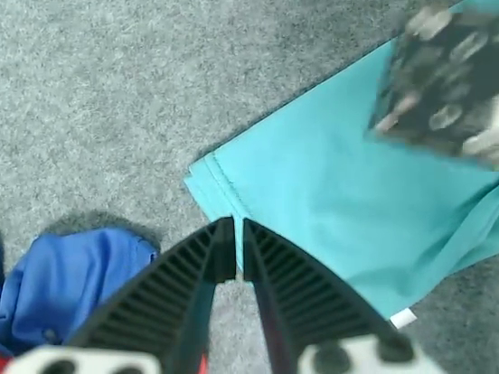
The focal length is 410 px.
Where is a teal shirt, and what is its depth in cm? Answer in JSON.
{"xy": [333, 185], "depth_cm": 25.4}
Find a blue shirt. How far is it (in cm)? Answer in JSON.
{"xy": [62, 287], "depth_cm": 28.2}
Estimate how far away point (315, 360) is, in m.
0.073
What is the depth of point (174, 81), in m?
0.271
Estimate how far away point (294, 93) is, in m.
0.260
